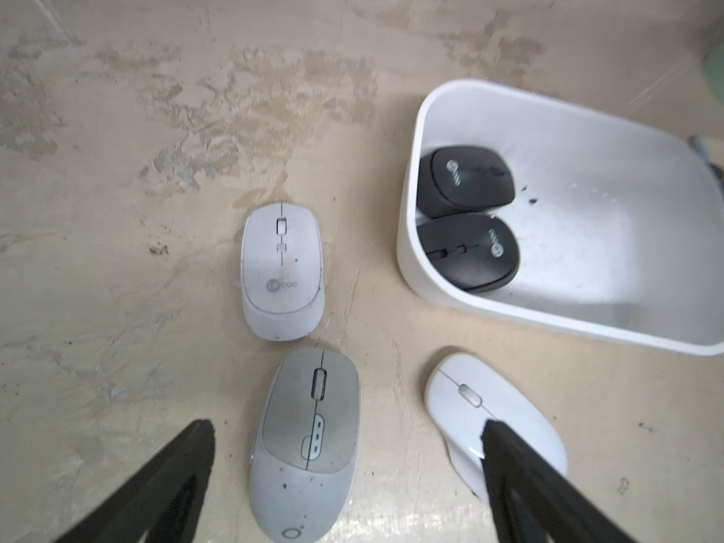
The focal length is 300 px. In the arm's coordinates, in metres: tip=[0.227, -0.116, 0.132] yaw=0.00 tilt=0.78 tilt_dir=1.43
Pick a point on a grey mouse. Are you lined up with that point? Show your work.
Grey mouse: at (306, 444)
Spot straight below the gripper: (331, 401)
Error right in the picture ≈ -0.014 m
Error up in the picture ≈ -0.019 m
Picture right, in the arm's axes = (cos(yaw), sin(yaw)) = (cos(0.00), sin(0.00)) = (1.000, 0.000)
Picture up, in the arm's axes = (-sin(yaw), cos(yaw)) = (0.000, 1.000)
Move = error right · picture right + error up · picture up = -0.014 · (1.000, 0.000) + (-0.019) · (0.000, 1.000) = (-0.014, -0.019) m
New position = tip + move = (0.227, -0.116) + (-0.014, -0.019) = (0.213, -0.135) m
Length of the move = √((-0.014)² + (-0.019)²) = 0.024 m
Lined up (within 0.02 m)? 0.024 ≥ 0.02, so no
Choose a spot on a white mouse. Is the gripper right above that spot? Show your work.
White mouse: at (282, 251)
Spot straight below the gripper: (331, 401)
Error right in the picture ≈ -0.035 m
Error up in the picture ≈ 0.089 m
Picture right, in the arm's axes = (cos(yaw), sin(yaw)) = (cos(0.00), sin(0.00)) = (1.000, 0.000)
Picture up, in the arm's axes = (-sin(yaw), cos(yaw)) = (0.000, 1.000)
Move = error right · picture right + error up · picture up = -0.035 · (1.000, 0.000) + 0.089 · (0.000, 1.000) = (-0.035, 0.089) m
New position = tip + move = (0.227, -0.116) + (-0.035, 0.089) = (0.192, -0.027) m
Length of the move = √((-0.035)² + 0.089²) = 0.096 m
Lined up (within 0.02 m)? 0.096 ≥ 0.02, so no
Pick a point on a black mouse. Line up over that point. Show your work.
Black mouse: at (466, 178)
Spot straight below the gripper: (331, 401)
Error right in the picture ≈ 0.101 m
Error up in the picture ≈ 0.148 m
Picture right, in the arm's axes = (cos(yaw), sin(yaw)) = (cos(0.00), sin(0.00)) = (1.000, 0.000)
Picture up, in the arm's axes = (-sin(yaw), cos(yaw)) = (0.000, 1.000)
Move = error right · picture right + error up · picture up = 0.101 · (1.000, 0.000) + 0.148 · (0.000, 1.000) = (0.101, 0.148) m
New position = tip + move = (0.227, -0.116) + (0.101, 0.148) = (0.328, 0.032) m
Length of the move = √(0.101² + 0.148²) = 0.179 m
Lined up to begin with (within 0.02 m)? 0.179 ≥ 0.02, so no
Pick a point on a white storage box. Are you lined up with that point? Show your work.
White storage box: at (616, 217)
Spot straight below the gripper: (331, 401)
Error right in the picture ≈ 0.265 m
Error up in the picture ≈ 0.140 m
Picture right, in the arm's axes = (cos(yaw), sin(yaw)) = (cos(0.00), sin(0.00)) = (1.000, 0.000)
Picture up, in the arm's axes = (-sin(yaw), cos(yaw)) = (0.000, 1.000)
Move = error right · picture right + error up · picture up = 0.265 · (1.000, 0.000) + 0.140 · (0.000, 1.000) = (0.265, 0.140) m
New position = tip + move = (0.227, -0.116) + (0.265, 0.140) = (0.492, 0.024) m
Length of the move = √(0.265² + 0.140²) = 0.300 m
Lined up (within 0.02 m)? 0.300 ≥ 0.02, so no
